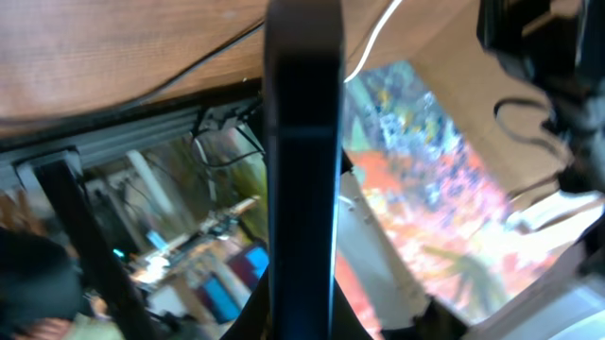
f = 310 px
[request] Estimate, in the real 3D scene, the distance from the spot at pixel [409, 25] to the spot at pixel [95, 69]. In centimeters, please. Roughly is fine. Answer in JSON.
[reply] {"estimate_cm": 53}
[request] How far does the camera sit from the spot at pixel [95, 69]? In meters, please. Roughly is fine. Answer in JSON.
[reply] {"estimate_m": 0.24}
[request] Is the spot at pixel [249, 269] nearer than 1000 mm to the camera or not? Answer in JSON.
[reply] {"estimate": false}
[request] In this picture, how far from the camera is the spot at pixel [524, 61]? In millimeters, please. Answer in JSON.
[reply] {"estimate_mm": 203}
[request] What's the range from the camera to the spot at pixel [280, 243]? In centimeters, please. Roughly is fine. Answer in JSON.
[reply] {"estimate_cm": 6}
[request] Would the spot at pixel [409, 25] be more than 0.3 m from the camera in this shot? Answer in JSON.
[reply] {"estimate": true}
